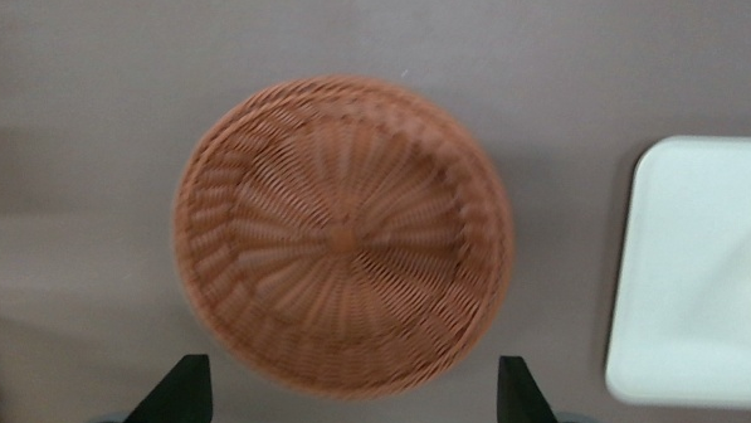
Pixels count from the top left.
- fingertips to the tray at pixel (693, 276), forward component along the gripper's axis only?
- 11.4in.
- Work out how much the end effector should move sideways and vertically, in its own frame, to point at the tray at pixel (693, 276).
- 11.8in right / 2.5in down.
